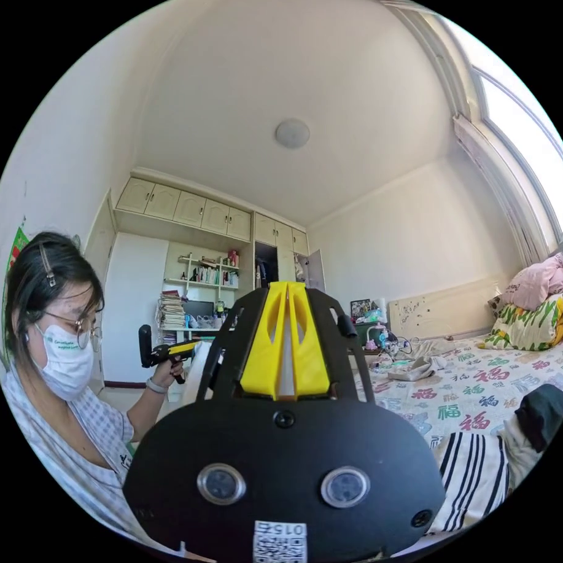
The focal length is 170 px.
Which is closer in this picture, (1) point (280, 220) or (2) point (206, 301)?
(2) point (206, 301)

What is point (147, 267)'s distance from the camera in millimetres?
2208

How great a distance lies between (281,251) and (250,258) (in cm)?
64.5

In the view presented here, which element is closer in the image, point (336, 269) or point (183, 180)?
point (183, 180)

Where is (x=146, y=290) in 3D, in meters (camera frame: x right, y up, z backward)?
(-2.019, -0.126, -2.131)

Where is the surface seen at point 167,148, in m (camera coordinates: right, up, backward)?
(-1.513, 1.767, -1.601)

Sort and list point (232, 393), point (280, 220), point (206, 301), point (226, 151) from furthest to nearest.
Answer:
point (280, 220) → point (206, 301) → point (226, 151) → point (232, 393)

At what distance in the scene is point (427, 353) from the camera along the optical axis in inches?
45.39

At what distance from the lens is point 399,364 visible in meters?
1.161

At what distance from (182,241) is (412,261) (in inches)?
140.10

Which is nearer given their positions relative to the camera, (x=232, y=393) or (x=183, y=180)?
(x=232, y=393)

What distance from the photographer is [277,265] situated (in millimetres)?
3001

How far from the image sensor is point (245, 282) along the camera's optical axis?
2.763 meters

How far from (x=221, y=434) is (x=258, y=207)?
336.3cm

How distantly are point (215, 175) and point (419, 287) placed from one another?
10.957 ft

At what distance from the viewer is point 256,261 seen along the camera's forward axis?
9.464 feet

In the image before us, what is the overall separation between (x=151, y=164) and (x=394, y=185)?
3825 mm

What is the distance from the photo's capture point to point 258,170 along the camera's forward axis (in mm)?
2261

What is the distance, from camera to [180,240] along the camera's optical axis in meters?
2.551

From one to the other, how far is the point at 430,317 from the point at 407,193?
1910 mm

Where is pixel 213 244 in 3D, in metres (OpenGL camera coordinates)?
(-1.163, 0.641, -2.795)

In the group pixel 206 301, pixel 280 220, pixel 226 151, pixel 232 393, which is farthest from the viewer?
pixel 280 220

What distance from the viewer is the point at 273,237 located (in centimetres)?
311.1
